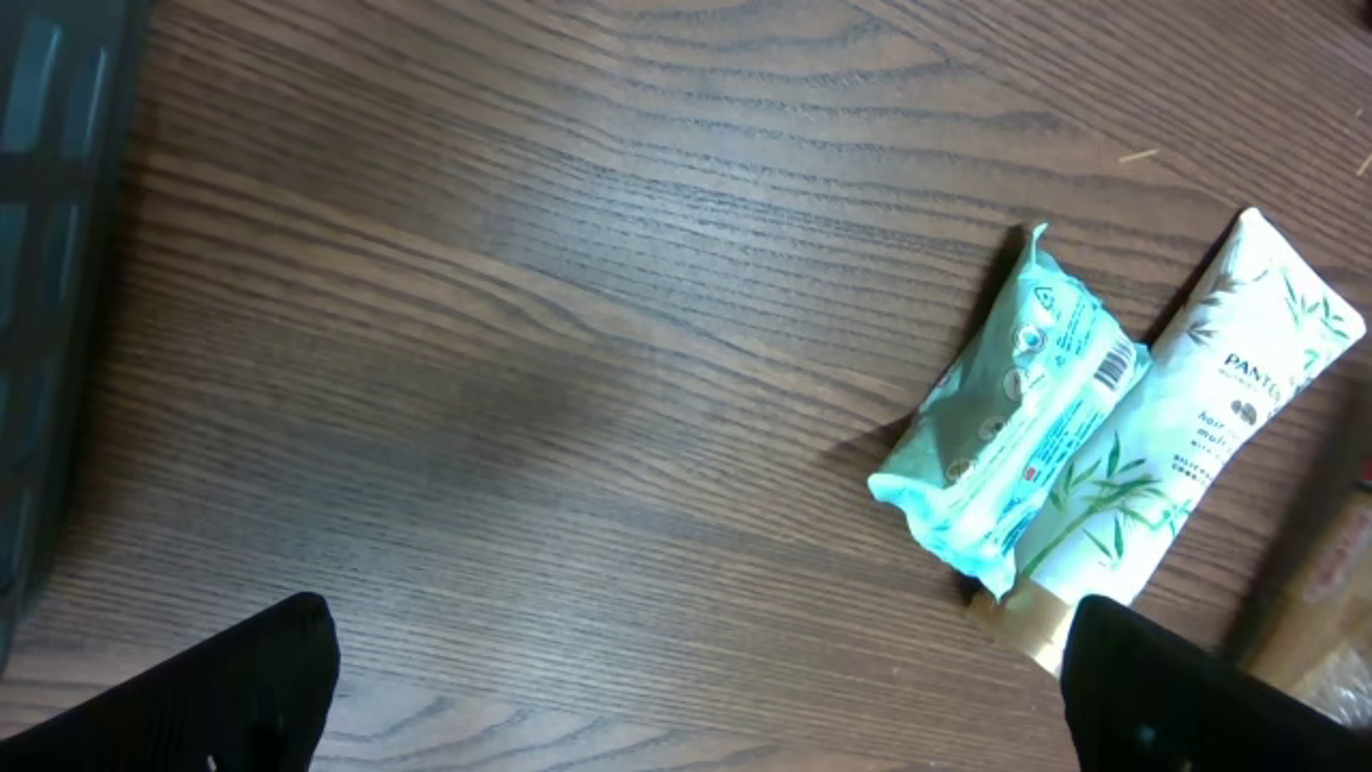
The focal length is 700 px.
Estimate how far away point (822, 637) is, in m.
0.296
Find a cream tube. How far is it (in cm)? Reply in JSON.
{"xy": [1265, 324], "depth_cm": 28.9}
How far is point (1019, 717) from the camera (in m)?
0.334
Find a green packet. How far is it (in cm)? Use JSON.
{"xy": [1040, 376], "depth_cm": 26.1}
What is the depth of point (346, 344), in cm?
22.8
